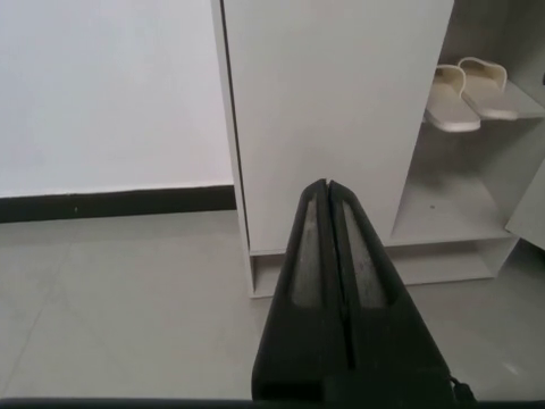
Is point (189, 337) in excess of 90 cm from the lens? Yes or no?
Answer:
No
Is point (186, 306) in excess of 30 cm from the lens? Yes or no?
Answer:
Yes
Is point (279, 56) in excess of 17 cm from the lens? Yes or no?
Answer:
Yes
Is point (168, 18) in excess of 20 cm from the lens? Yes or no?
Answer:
Yes
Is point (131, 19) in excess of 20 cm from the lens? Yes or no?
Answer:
Yes
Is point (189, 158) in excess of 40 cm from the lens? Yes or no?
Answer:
Yes
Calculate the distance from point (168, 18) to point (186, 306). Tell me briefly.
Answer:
Around 37.1 cm, point to point.
